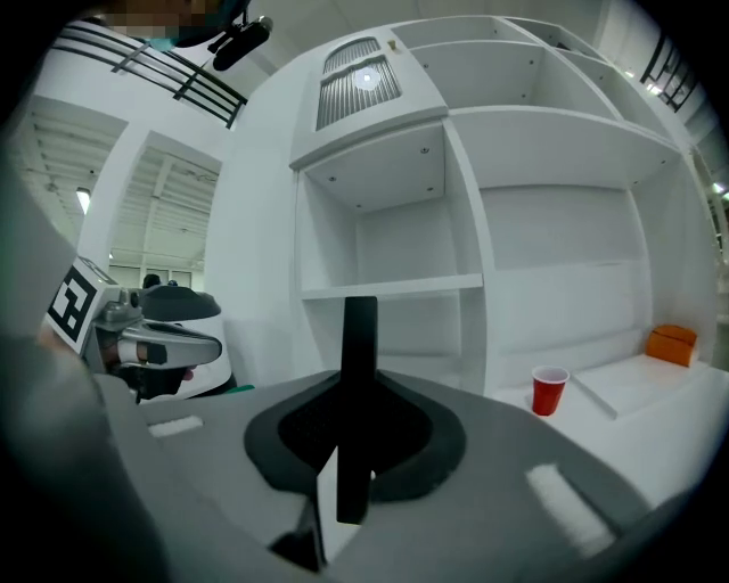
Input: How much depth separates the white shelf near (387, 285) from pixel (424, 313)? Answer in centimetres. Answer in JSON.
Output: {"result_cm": 21.4}
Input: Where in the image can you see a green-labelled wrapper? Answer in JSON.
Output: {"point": null}
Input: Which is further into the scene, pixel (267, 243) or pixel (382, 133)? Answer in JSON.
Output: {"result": "pixel (267, 243)"}
